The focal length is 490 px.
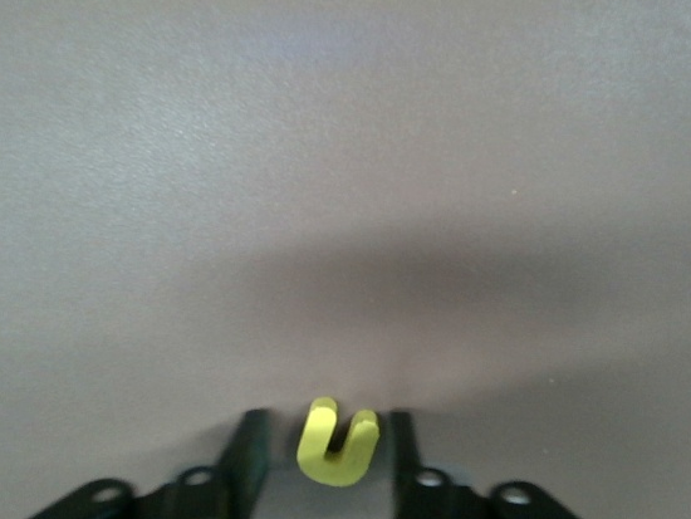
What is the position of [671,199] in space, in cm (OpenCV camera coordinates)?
(10.4, -1.9, 15.0)

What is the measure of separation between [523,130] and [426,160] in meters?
0.031

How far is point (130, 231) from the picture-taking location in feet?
0.494

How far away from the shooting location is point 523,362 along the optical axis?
15.5 centimetres

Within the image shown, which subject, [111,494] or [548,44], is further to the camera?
[548,44]

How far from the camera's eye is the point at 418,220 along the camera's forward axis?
15.0cm

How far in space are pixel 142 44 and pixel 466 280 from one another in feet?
0.396

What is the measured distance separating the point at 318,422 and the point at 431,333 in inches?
1.75

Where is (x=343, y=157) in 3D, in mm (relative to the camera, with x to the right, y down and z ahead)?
(0, -31, 148)

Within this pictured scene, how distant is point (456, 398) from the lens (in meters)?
0.156

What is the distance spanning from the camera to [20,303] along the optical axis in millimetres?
153

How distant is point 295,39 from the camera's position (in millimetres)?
145

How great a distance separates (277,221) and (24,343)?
3.45 inches

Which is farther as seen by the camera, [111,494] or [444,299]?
[444,299]

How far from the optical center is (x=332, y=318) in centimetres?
15.3

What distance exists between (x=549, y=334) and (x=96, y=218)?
0.147 m

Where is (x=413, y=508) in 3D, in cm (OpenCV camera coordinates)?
(1.5, 5.4, 10.4)

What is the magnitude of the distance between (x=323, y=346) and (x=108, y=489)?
0.224 ft

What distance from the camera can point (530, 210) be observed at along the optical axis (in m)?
0.150

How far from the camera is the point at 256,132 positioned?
0.485 feet
